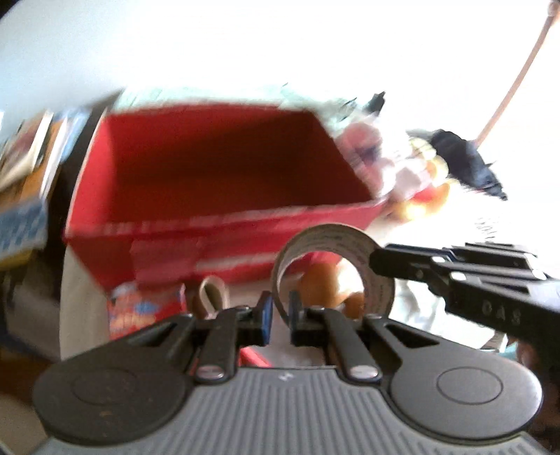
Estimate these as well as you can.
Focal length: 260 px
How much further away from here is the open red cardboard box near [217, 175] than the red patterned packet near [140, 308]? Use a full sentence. From the camera, the open red cardboard box near [217, 175] is more distant than the red patterned packet near [140, 308] by 18.0 centimeters.
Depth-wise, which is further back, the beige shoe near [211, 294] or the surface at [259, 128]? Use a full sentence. Between the beige shoe near [211, 294] and the surface at [259, 128], the more distant from the lens is the surface at [259, 128].
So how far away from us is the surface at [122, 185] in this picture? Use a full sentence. The image puts the surface at [122, 185] at a depth of 32.4 centimeters.
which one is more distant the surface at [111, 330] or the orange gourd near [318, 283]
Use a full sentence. Of the two, the surface at [111, 330] and the orange gourd near [318, 283], the farther is the orange gourd near [318, 283].
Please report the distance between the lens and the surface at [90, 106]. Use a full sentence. The camera sees the surface at [90, 106] at a depth of 48.1 centimeters.
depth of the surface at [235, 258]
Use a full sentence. From the lens, the surface at [235, 258] is about 24.0 centimeters away.
